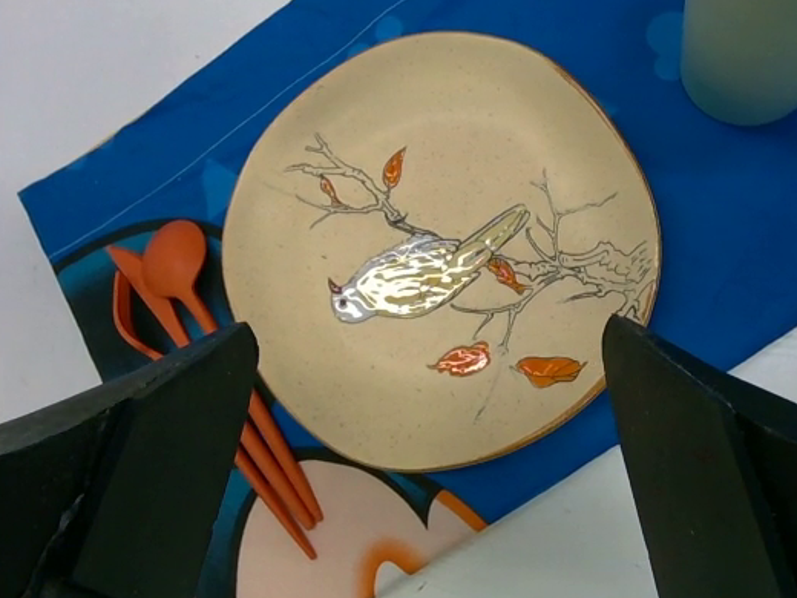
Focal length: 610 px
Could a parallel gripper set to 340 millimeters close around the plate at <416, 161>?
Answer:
yes
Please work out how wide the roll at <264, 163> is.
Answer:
This photo doesn't show any roll.
